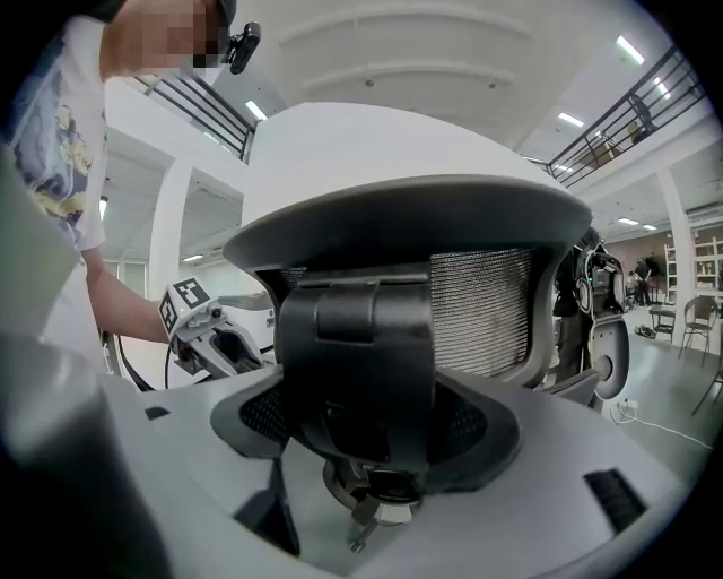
**Estimate how far from the lens point <321, 135> is.**
I'd estimate 1.52 meters.

**Estimate how far from the lens point <224, 214> is.**
I'd estimate 2.43 meters.

**Estimate how far from the lens point <280, 144> is.**
I'd estimate 1.64 meters.

**Estimate how far from the lens point <251, 146> is.**
I'd estimate 1.77 meters.

**Estimate how far from the lens point <235, 195> is.**
I'd estimate 1.74 meters.

